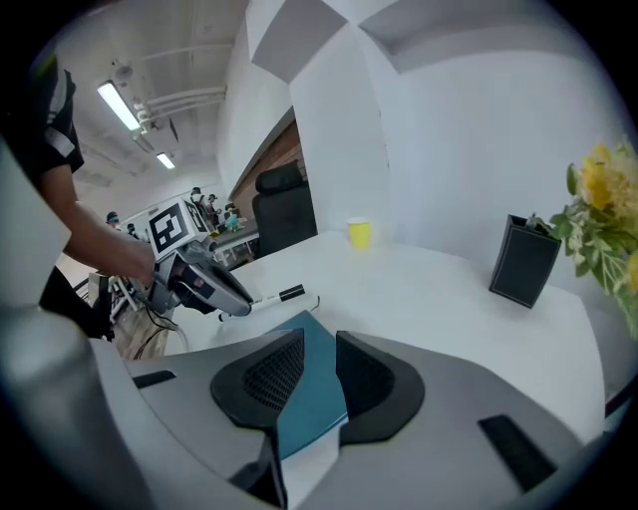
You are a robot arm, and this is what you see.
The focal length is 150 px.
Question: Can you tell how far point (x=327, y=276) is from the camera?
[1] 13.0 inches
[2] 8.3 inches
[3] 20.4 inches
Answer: [1] 13.0 inches

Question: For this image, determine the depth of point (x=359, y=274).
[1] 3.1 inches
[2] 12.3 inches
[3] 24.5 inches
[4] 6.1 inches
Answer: [2] 12.3 inches

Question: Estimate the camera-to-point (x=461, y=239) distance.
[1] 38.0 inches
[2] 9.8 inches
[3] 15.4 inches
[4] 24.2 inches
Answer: [3] 15.4 inches

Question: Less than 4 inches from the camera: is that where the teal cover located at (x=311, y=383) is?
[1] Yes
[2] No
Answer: [2] No

